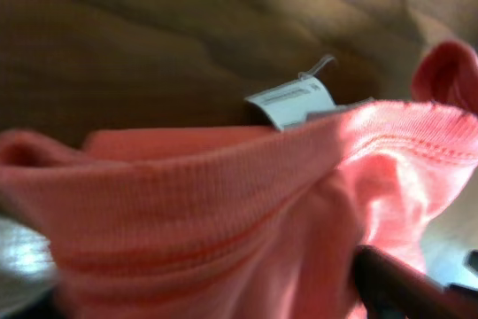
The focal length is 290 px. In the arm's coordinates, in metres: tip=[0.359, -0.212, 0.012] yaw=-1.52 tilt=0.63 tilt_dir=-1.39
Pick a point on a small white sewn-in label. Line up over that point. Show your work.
Small white sewn-in label: at (301, 97)
Where the gripper would land: (205, 226)
Offset right in the picture ≈ 0.040 m
Offset up in the picture ≈ 0.047 m
Picture right, in the arm's axes = (cos(yaw), sin(yaw)) = (cos(-1.52), sin(-1.52)) = (0.051, -0.999)
Picture up, in the arm's axes = (-sin(yaw), cos(yaw)) = (0.999, 0.051)
Move = offset right * picture right + offset up * picture up = 0.040 * (0.051, -0.999) + 0.047 * (0.999, 0.051) = (0.049, -0.038) m
Goal = tip + move = (0.359, -0.212) + (0.049, -0.038) = (0.408, -0.250) m
Length of the move = sqrt(0.049^2 + (-0.038)^2) = 0.062 m
Lined up before the move (within 0.02 m)? 0.062 >= 0.02, so no
